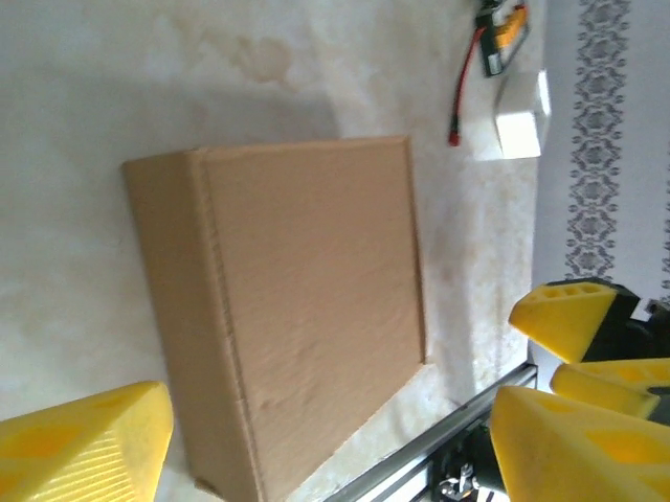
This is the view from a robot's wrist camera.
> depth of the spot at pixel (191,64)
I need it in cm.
Estimated at 19.0 centimetres.
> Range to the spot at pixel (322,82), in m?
It's about 0.261 metres away.
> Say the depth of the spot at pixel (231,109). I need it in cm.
Around 20.9 centimetres.
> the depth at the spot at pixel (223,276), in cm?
It's about 14.9 centimetres away.
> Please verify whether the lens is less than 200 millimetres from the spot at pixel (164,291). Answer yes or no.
yes
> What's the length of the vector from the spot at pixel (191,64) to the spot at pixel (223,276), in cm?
Around 10.8 centimetres, point to point.
